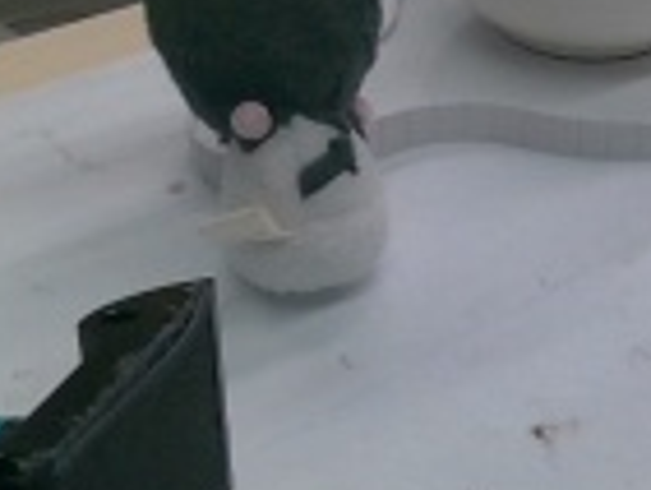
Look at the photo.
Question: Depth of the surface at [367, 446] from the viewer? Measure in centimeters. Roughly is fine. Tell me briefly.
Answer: The surface at [367, 446] sits 25 centimeters from the camera.

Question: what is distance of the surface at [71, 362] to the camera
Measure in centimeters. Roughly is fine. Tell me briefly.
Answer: The distance from the camera to the surface at [71, 362] is 28 centimeters.

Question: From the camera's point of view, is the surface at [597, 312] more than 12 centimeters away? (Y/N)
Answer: Y

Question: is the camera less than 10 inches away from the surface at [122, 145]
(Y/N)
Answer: N

